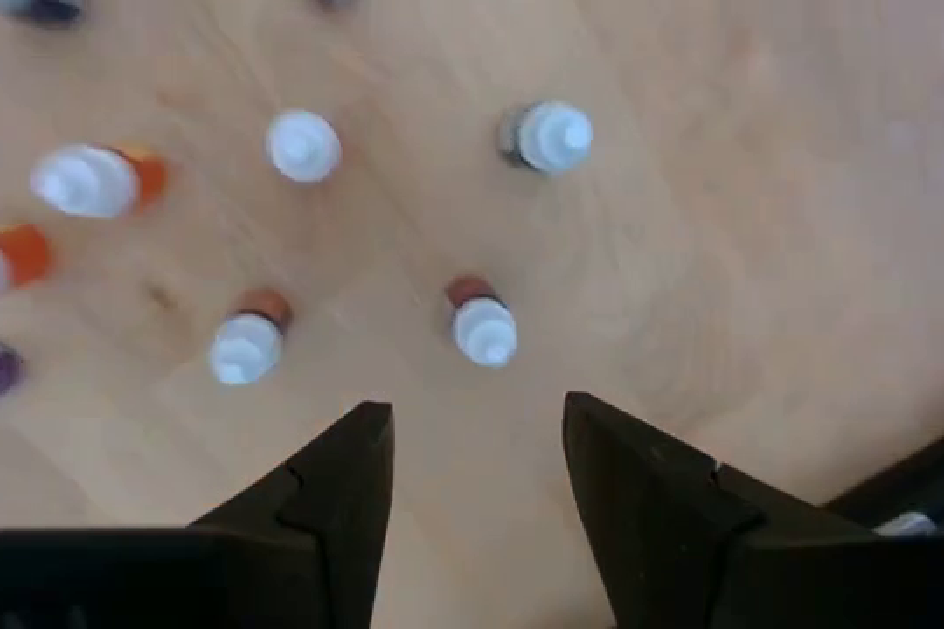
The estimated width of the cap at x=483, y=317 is 19 mm.
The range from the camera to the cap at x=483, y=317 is 171 mm.
